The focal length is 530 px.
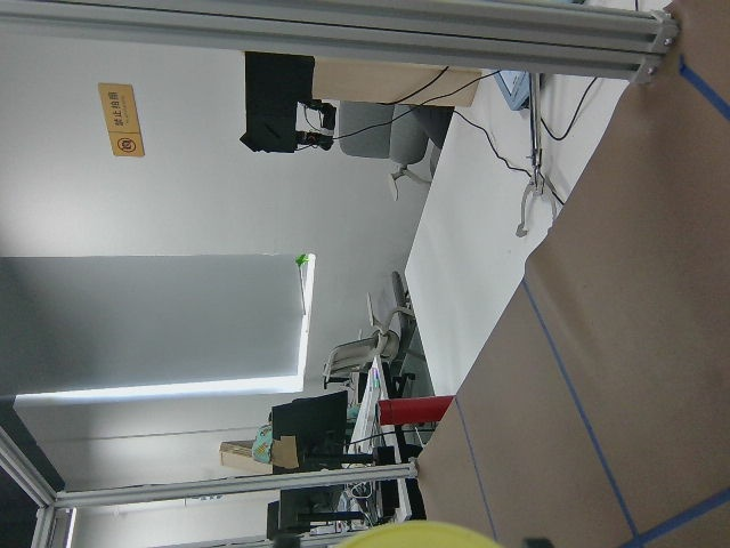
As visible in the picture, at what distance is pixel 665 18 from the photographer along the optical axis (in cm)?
52.7

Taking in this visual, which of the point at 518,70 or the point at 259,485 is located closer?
the point at 518,70

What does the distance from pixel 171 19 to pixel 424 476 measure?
124.2 cm

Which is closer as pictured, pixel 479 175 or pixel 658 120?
pixel 658 120

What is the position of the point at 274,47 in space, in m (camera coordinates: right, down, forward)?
(-0.084, -0.205, 0.482)

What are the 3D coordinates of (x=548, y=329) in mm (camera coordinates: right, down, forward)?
(273, 86, 793)

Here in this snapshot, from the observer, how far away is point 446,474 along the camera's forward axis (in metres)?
1.22

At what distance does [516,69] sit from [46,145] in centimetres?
276.6

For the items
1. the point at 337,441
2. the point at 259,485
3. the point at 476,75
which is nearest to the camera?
the point at 476,75

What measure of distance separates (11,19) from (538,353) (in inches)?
29.89

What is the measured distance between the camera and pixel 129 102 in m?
2.54

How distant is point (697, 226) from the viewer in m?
0.52

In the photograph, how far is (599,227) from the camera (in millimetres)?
671

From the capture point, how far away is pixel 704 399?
1.701 ft

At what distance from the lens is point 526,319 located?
858 mm

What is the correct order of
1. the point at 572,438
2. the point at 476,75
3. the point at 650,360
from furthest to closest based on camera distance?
the point at 476,75, the point at 572,438, the point at 650,360

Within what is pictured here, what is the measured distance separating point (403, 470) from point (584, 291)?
89.3cm

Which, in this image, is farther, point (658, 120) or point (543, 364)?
point (543, 364)

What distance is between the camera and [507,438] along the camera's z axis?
3.047ft

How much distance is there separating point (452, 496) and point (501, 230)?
609 mm

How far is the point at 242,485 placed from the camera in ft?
4.40

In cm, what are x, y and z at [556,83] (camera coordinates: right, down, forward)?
(33.9, -33.7, 94.4)

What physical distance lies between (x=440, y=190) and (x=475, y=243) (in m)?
0.29
